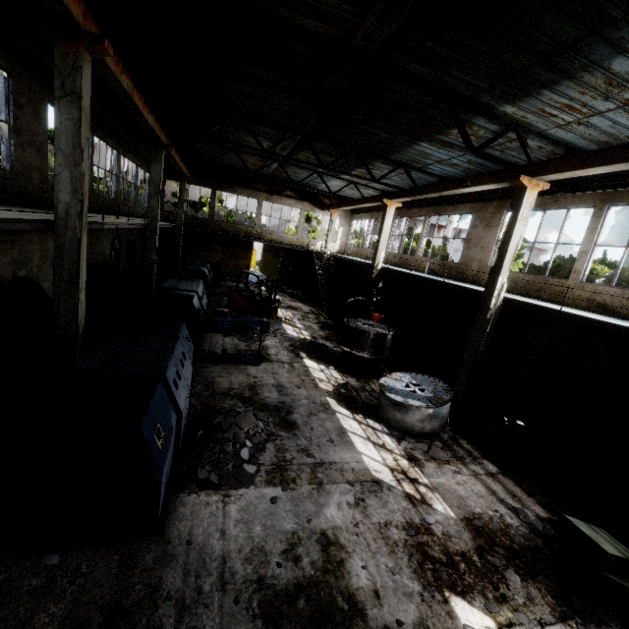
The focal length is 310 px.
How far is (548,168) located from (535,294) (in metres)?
5.07

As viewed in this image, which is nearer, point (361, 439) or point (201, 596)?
point (201, 596)

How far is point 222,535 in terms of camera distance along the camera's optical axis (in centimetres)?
488

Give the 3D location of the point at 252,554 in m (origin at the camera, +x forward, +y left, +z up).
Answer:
(4.67, 0.93, -3.57)

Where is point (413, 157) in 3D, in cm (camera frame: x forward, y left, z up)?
(1559, -489, 777)

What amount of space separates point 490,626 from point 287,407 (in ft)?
19.2

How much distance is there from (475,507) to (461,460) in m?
1.61

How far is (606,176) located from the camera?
1047 cm

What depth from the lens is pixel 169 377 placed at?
5.88 metres

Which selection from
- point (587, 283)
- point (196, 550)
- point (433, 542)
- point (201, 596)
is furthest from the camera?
point (587, 283)

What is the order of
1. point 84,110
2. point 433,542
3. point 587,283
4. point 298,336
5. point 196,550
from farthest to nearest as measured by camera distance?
point 298,336
point 587,283
point 84,110
point 433,542
point 196,550

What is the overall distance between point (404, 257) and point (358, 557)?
62.8ft

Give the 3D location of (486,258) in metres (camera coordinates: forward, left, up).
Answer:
(14.95, -8.15, 2.64)

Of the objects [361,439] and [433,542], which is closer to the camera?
[433,542]

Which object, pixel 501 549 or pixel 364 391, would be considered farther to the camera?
pixel 364 391

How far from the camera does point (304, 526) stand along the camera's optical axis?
17.4 ft

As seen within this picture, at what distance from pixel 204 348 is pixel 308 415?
17.7 ft

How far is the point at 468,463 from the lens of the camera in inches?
312

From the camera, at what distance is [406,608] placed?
14.2 ft

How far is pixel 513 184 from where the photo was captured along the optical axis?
1012 centimetres

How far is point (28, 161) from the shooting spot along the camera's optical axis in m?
9.95

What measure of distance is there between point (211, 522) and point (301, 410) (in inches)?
162

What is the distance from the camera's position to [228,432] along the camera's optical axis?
271 inches
